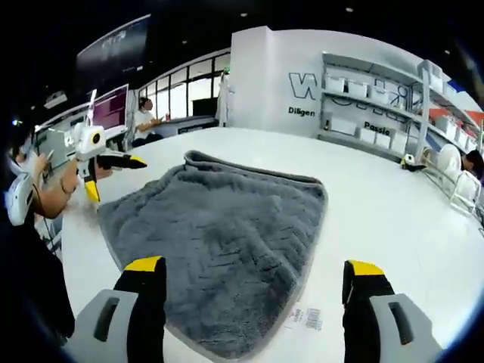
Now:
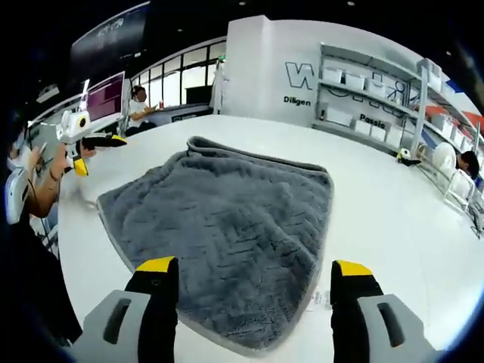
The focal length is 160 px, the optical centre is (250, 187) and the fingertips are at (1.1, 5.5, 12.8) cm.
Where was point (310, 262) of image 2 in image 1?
[290, 279]
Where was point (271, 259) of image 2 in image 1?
[251, 274]
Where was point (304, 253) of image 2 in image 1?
[285, 269]
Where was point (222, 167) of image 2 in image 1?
[214, 181]
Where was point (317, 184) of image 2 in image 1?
[310, 196]
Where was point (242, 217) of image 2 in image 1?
[226, 231]
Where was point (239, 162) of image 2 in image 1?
[231, 176]
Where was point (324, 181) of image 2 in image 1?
[319, 193]
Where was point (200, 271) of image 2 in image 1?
[182, 282]
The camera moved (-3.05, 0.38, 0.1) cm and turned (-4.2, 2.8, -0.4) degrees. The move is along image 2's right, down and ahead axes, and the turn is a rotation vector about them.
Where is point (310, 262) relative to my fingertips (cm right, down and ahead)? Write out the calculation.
In image 1: (290, 279)
Lens distortion: too large to triangulate
Depth by eye ~ 15.0 cm
Right of the camera ~ 6.4 cm
Down from the camera ~ 8.0 cm
From the fingertips = (right, down, depth) - fingertips = (6.4, 8.0, 15.0) - (1.1, 5.5, 12.8) = (5.3, 2.5, 2.2) cm
Would closing now pinch that exact spot? no
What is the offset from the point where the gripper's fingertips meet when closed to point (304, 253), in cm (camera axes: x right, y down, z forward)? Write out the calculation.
In image 1: (285, 269)
Lens distortion: large, but it mostly cancels out here
With the camera's turn undone = (285, 269) rotated by (4.2, -2.8, 0.4) degrees = (275, 254)
Parallax in x = 275 - 304 = -29 px
Pixels from centre = 275 - 250 = 25 px
Depth = (focal length * move right - pixels from centre * move ahead) / parallax = (160 * (-3.05) - 25 * 0.1) / (-29) = (-488 - 2.5) / (-29) = -490.5 / (-29) = 16.9 cm
Right of the camera ~ 6.3 cm
Down from the camera ~ 7.7 cm
From the fingertips = (right, down, depth) - fingertips = (6.3, 7.7, 16.9) - (1.1, 5.5, 12.8) = (5.2, 2.2, 4.1) cm
Would closing now pinch that exact spot? no
